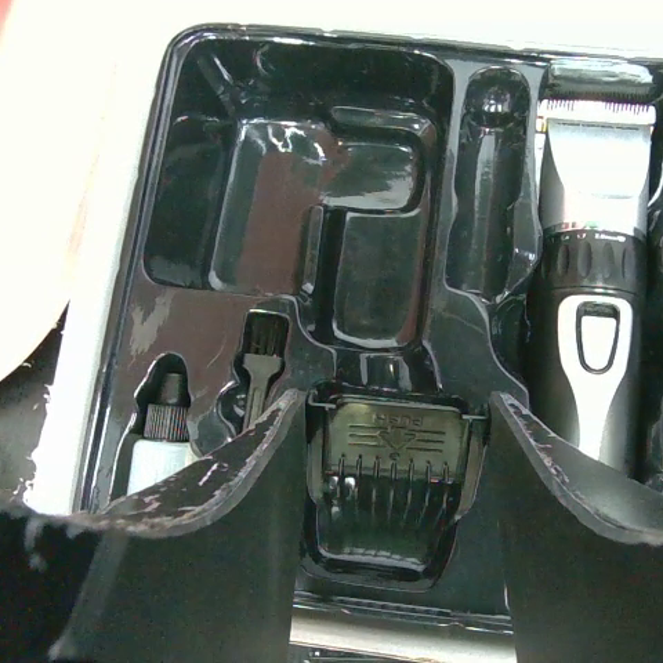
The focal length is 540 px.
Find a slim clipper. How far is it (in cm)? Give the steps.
Pixel: (589, 283)
Opposite edges: (531, 282), (645, 289)
Size in the image = √((645 - 531)² + (289 - 282)²) = 114 px
Physical size ≈ 3.7 cm
Distance from the camera = focal length × physical size / size in the image = 540 × 3.7 / 114 = 17.5 cm
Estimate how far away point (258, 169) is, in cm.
23.3
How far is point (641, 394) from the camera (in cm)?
17.8
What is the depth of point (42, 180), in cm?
21.8
